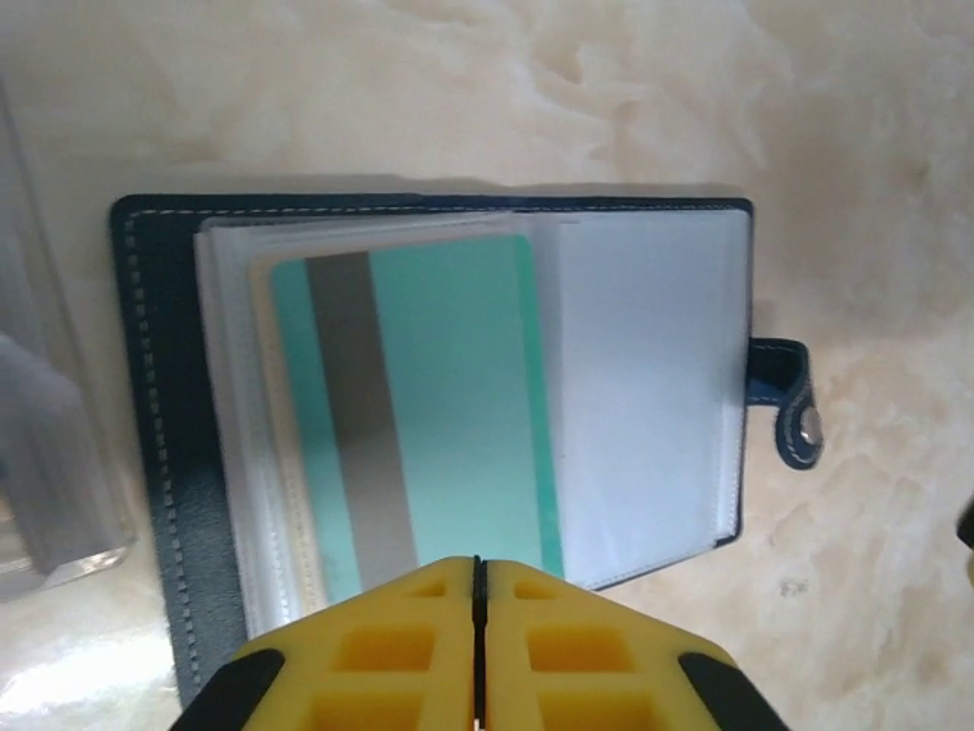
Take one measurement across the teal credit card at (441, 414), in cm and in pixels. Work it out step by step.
Actual size: about 5.6 cm
Edge pixels: (300, 432), (545, 402)
Size in pixels = sqrt((545 - 300)^2 + (432 - 402)^2) = 247 px
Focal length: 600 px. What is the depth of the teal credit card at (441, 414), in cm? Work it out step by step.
Distance = focal length * actual size / size in pixels = 600 * 5.6 / 247 = 13.6 cm
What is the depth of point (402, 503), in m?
0.128
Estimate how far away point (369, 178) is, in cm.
12.6
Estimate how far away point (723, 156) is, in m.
0.169
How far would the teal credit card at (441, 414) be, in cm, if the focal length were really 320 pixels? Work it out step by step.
Distance = focal length * actual size / size in pixels = 320 * 5.6 / 247 = 7.3 cm
